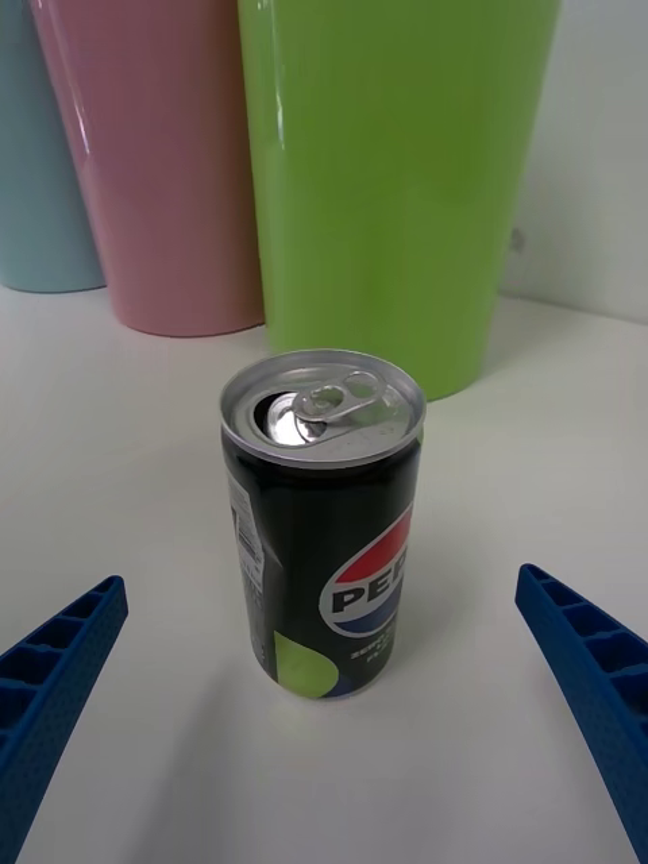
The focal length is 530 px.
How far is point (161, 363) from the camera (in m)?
0.366
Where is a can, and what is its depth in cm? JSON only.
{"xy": [323, 475], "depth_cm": 11.7}
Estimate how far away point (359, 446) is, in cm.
12.2
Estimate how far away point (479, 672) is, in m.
0.183
